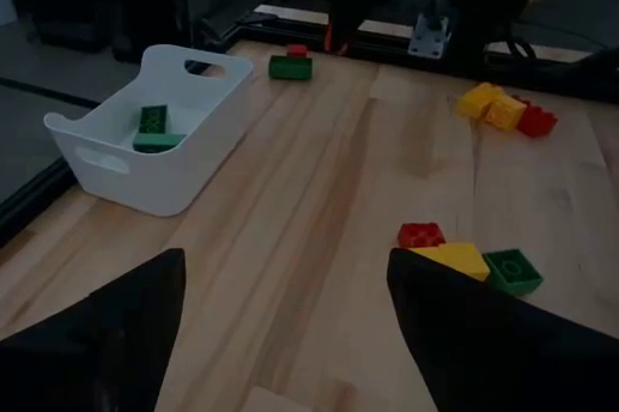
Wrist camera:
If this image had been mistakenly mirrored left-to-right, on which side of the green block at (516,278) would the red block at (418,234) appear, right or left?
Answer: Right
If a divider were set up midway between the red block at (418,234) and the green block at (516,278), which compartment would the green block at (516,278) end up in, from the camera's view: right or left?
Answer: Right
